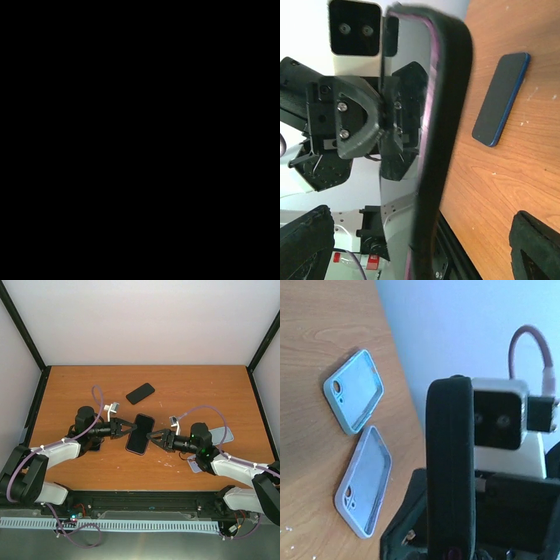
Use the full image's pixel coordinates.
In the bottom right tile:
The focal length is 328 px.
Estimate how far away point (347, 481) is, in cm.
37.4
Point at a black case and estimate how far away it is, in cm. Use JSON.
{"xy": [450, 467], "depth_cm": 7.9}
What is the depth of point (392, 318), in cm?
69.3
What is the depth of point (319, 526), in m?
0.328
